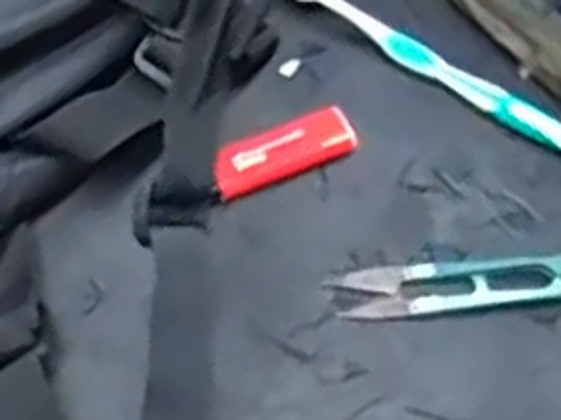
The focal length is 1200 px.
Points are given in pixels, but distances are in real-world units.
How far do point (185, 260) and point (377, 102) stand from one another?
0.628 feet

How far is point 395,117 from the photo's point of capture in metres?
0.566

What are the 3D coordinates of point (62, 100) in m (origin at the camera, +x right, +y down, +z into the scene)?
(-0.094, -0.047, 0.517)

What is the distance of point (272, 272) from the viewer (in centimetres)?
52.2

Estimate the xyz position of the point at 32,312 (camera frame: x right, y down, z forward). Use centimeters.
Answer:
(-10.1, 4.2, 48.5)

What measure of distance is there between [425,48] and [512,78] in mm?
45

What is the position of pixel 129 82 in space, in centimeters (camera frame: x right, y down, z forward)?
(-6.6, -5.6, 52.7)

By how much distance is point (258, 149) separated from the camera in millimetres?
543

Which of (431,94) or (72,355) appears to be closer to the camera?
(72,355)

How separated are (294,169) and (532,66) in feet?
0.402

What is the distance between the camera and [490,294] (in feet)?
1.665

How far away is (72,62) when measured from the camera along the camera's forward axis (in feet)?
1.700

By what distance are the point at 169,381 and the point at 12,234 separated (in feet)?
0.490

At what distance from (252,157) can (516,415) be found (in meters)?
0.162

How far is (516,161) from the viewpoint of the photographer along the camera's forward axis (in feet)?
1.798

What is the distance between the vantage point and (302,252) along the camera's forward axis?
0.528 metres

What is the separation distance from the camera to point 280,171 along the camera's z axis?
542 millimetres

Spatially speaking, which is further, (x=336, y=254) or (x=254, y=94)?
(x=254, y=94)

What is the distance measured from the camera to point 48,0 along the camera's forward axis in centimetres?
51.5

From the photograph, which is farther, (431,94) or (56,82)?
(431,94)

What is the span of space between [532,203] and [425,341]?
8.5cm
